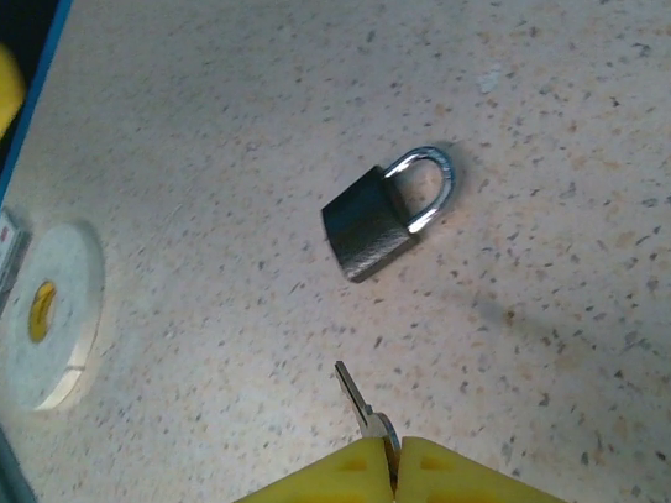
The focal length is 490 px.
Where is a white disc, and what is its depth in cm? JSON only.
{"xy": [51, 313], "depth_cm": 32.0}
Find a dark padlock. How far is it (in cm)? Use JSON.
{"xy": [381, 220], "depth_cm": 16.1}
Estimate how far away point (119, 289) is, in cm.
28.0
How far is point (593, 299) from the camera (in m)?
0.13
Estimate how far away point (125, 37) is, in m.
0.35
